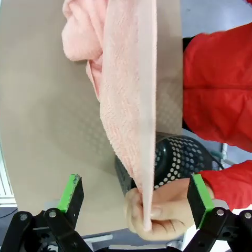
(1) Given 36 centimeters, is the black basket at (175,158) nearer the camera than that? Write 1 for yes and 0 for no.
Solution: 0
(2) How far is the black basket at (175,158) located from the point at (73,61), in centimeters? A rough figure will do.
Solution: 44 centimeters
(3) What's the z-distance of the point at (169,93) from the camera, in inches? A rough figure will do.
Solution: 24 inches
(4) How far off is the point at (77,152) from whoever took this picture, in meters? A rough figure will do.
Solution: 0.56 meters
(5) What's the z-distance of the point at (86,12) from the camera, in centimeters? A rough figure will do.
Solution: 41 centimeters
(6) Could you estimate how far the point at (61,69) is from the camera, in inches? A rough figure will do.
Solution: 20 inches
